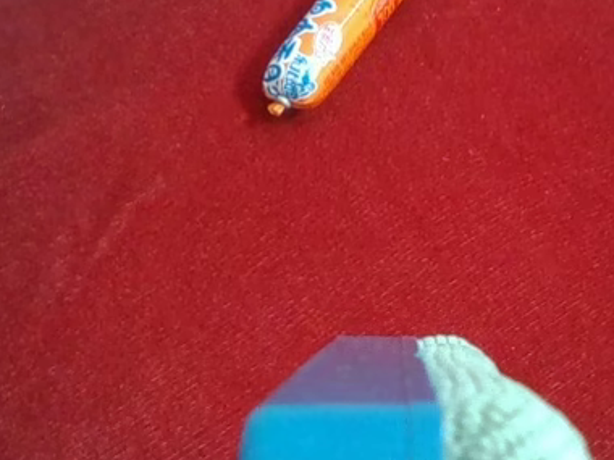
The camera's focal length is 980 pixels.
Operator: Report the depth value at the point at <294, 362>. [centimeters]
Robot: 38.6 centimeters
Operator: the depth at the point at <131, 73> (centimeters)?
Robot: 42.1 centimeters
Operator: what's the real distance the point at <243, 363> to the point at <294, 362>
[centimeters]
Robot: 2.0 centimeters
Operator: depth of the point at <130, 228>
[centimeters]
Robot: 39.4 centimeters
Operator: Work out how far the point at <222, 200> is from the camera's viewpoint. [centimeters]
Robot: 40.7 centimeters
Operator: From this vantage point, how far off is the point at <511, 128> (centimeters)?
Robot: 45.2 centimeters
